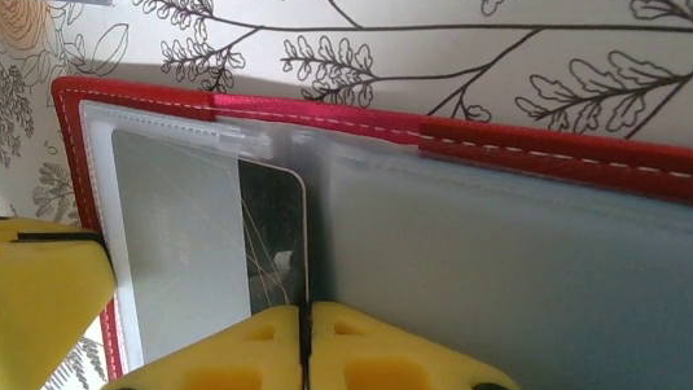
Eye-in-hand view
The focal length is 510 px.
Which direction along each gripper axis, and how far, to get the fingertips on the credit card at [271, 226]?
Move the gripper 0.6cm to the left, 1.8cm up and 0.6cm forward.
